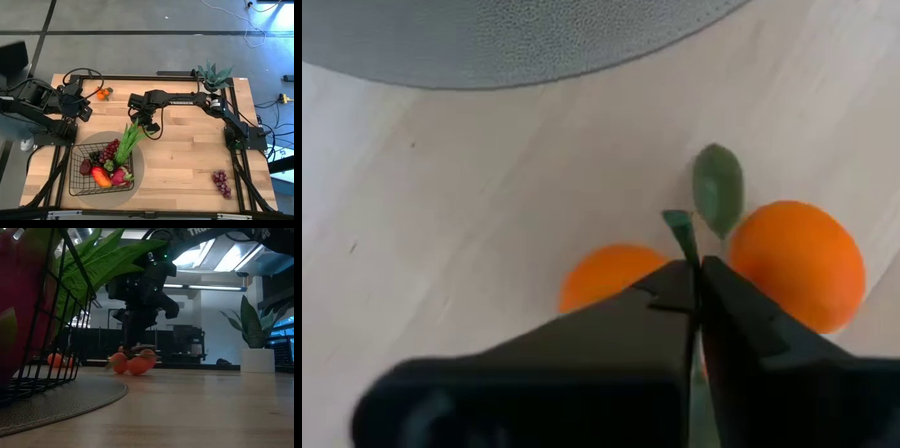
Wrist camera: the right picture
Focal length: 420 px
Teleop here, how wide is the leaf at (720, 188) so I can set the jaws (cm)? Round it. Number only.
2

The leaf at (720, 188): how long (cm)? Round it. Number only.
3

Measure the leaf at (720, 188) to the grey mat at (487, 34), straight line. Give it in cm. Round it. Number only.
10

